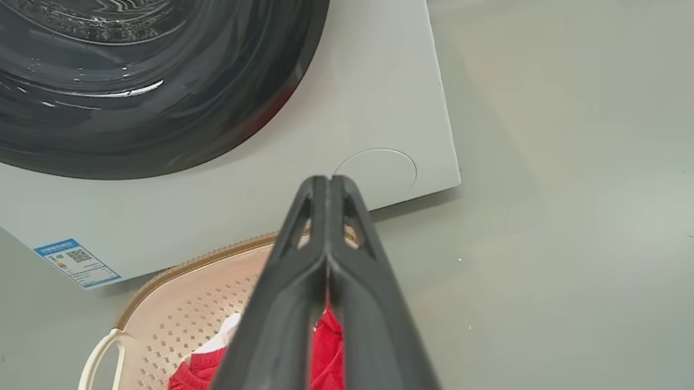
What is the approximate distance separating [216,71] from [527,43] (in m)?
0.66

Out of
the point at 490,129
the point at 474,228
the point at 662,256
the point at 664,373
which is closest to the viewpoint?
the point at 664,373

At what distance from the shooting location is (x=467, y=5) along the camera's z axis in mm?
1045

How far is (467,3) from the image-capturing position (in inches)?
41.40

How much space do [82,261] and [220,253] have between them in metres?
0.30

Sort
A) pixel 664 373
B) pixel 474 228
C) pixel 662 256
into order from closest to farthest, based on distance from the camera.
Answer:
pixel 664 373, pixel 662 256, pixel 474 228

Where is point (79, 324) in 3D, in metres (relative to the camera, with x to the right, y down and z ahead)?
(-0.446, 0.216, 0.756)

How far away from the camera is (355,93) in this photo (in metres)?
0.51

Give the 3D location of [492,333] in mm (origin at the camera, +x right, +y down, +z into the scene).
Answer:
(163, 155, 512)

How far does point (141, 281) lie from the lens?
76.7 cm

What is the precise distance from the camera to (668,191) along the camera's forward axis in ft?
1.84

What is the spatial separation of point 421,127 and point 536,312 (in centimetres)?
25.1

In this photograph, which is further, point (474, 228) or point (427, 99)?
point (474, 228)

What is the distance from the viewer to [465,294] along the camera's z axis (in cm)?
55.7

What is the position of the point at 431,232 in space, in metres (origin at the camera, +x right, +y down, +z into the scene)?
(0.118, 0.051, 0.637)

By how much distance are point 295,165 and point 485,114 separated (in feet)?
1.22

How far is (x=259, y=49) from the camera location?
43.7cm

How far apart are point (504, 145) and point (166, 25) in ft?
1.66

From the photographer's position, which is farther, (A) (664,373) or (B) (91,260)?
(B) (91,260)

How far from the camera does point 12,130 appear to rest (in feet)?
1.58

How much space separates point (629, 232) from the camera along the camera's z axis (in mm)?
541

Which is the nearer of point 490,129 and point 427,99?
point 427,99

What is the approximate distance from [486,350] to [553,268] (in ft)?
0.43
